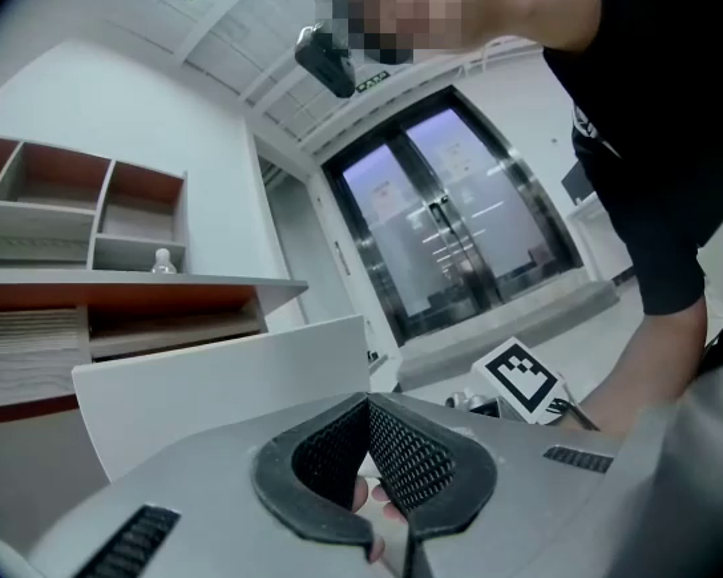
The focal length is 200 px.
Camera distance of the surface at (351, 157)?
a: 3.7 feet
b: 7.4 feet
b: 7.4 feet

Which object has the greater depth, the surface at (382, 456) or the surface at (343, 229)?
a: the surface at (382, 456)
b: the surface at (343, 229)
b: the surface at (343, 229)

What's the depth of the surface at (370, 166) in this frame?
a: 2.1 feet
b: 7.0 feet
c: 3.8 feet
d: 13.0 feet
b: 7.0 feet

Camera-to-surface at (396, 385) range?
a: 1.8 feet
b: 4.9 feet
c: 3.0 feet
b: 4.9 feet

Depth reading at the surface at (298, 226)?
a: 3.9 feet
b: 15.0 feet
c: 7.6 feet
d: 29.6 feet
c: 7.6 feet

